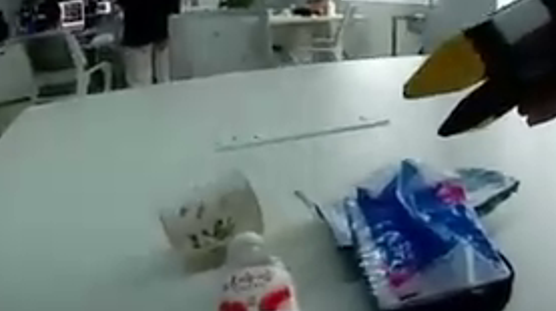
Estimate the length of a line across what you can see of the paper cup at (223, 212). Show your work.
Actual size ≈ 8.7 cm
Edge pixels: (168, 238), (258, 197)
Apparent size = sqrt((258 - 168)^2 + (238 - 197)^2) = 99 px
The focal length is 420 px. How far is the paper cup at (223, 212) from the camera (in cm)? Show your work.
Distance = focal length * actual size / apparent size = 420 * 8.7 / 99 = 36.9 cm
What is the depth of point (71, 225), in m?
0.413
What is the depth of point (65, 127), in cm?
77.0
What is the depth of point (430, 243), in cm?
29.1
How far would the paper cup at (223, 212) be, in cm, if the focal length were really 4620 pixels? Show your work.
Distance = focal length * actual size / apparent size = 4620 * 8.7 / 99 = 406.0 cm
